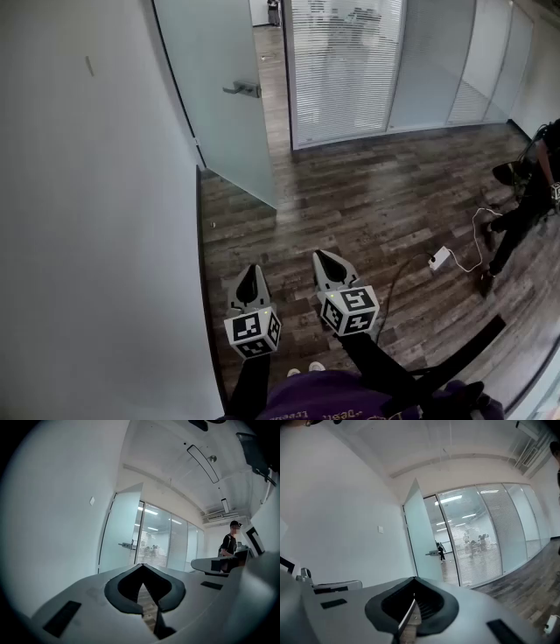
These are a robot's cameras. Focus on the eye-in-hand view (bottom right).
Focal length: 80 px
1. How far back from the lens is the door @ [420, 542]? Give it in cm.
Somewhere near 131 cm.
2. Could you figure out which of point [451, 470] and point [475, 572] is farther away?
Point [451, 470], by depth.
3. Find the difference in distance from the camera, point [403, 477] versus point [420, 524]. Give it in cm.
Approximately 93 cm.
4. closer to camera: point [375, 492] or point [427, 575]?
Looks like point [375, 492].
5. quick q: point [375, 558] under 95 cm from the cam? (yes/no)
yes
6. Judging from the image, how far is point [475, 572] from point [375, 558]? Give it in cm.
approx 188 cm
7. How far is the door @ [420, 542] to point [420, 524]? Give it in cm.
I'd say 33 cm.
